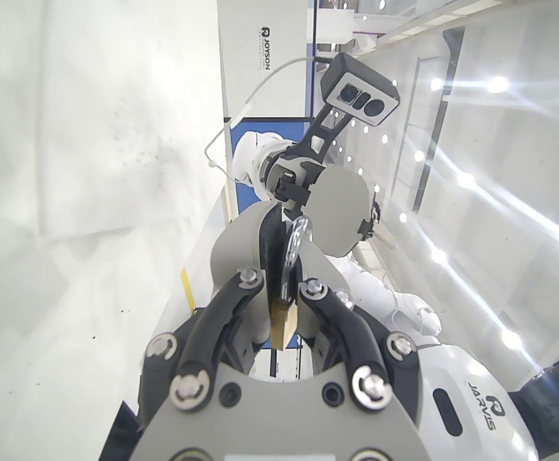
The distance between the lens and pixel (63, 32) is 0.15 m.
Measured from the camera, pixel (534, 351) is 4.07 m away.
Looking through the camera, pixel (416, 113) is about 6.32 m away.
